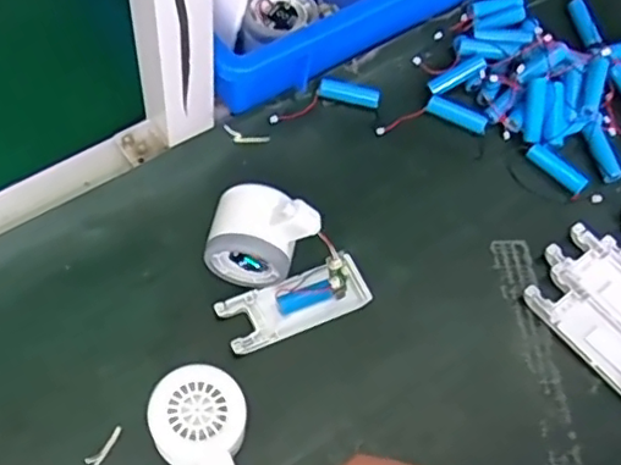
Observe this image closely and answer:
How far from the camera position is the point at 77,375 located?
1.439 ft

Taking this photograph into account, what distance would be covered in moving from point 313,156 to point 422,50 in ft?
0.489

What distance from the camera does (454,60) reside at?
0.603 meters

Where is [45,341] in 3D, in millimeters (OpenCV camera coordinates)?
(-181, 74, 447)

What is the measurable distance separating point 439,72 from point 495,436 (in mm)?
303

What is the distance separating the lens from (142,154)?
1.730ft

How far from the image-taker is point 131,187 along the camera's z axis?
0.512 meters

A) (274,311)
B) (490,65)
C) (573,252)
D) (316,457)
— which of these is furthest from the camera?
(490,65)

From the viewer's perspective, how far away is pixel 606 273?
0.527 meters

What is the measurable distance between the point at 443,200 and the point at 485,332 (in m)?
0.114

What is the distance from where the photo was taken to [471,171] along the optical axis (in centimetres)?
56.7

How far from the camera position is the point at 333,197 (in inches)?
20.80

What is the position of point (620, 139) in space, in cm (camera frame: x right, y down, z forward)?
(25.6, -7.6, 59.9)

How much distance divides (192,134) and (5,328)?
0.653 feet

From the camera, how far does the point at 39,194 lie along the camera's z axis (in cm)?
50.7

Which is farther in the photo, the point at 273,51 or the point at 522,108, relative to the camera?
the point at 522,108

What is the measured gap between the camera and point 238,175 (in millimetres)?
531

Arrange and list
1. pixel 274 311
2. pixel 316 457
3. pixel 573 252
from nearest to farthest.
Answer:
pixel 316 457 → pixel 274 311 → pixel 573 252

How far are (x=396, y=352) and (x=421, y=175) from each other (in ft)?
0.513

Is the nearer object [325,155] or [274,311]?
[274,311]

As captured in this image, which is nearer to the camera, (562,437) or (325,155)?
(562,437)

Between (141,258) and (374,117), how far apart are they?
0.227m

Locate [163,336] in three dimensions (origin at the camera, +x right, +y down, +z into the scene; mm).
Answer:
(-102, 72, 460)
